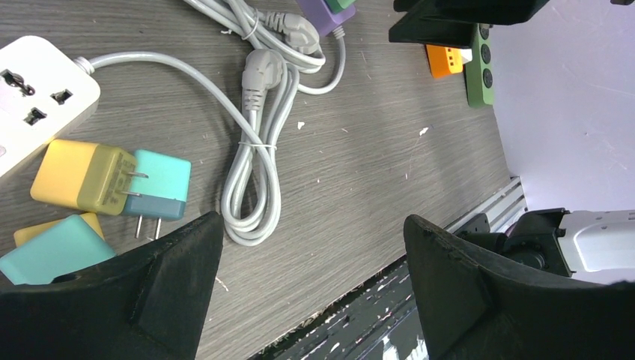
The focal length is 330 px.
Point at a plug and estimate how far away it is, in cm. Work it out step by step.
Pixel: (84, 175)
Edges: (82, 209), (95, 143)
Span in the image = √((95 - 82)² + (209 - 143)²) = 67 px
Physical span ≈ 4.0 cm
Distance from the camera = focal length × physical span / span in the image = 330 × 4.0 / 67 = 19.7 cm
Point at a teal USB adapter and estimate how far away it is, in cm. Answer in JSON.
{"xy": [157, 199], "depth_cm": 22.5}
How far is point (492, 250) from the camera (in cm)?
44.7
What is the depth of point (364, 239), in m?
0.385
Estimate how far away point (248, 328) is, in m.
0.283
